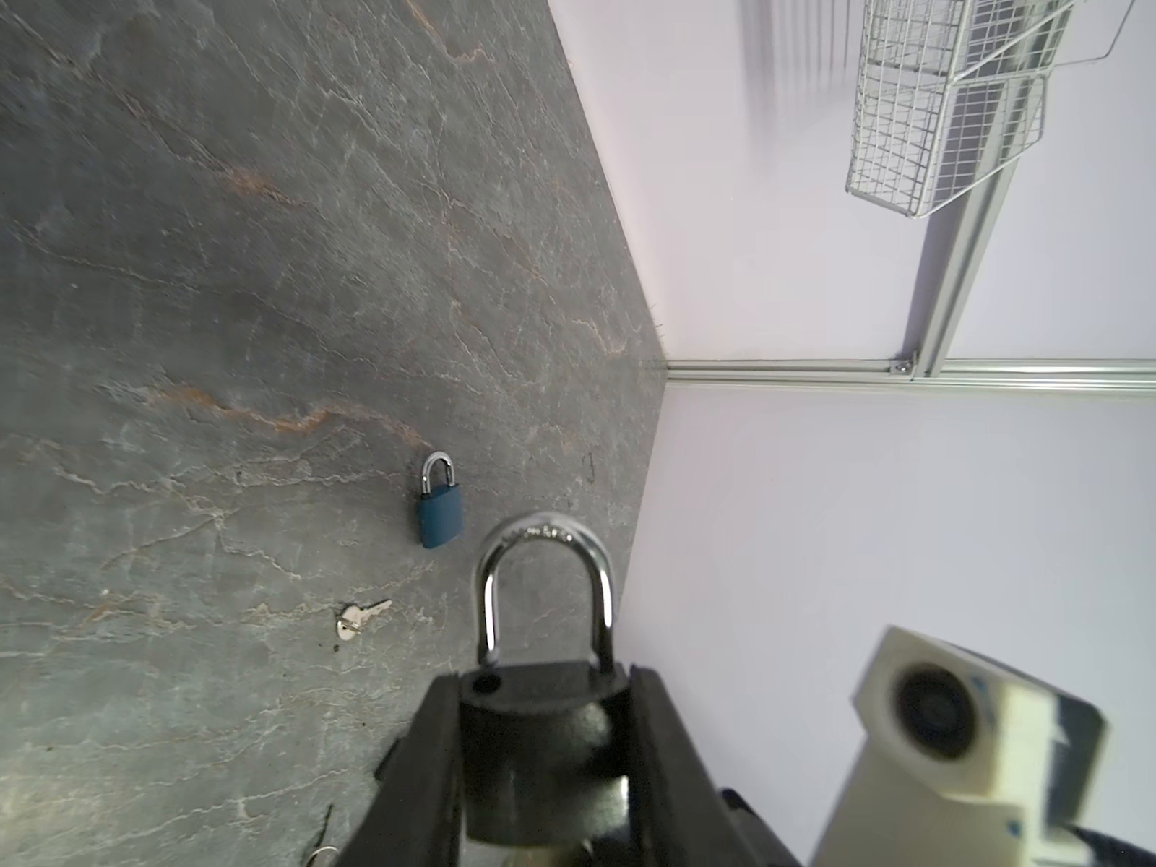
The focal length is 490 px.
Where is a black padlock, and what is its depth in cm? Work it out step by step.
Location: (542, 717)
Edge pixels: (459, 679), (627, 679)
Size in pixels = 627 − 459 = 168 px
Actual size ≈ 3.1 cm
Distance = focal length × actual size ÷ size in pixels = 490 × 3.1 ÷ 168 = 9.0 cm
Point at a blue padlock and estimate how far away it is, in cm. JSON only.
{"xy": [441, 501], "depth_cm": 35.1}
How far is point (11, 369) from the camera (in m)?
0.170
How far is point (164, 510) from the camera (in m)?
0.213
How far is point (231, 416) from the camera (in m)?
0.234
